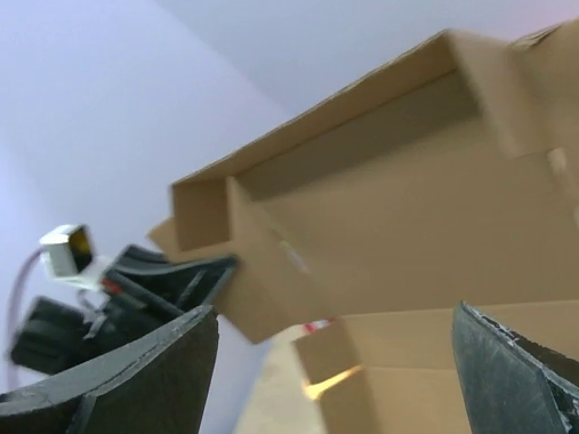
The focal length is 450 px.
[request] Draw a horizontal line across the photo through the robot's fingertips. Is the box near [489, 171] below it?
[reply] No
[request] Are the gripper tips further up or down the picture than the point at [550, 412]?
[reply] Up
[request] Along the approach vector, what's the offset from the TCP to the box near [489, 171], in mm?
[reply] 141 mm
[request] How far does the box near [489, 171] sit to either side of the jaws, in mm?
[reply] Right by 97 mm
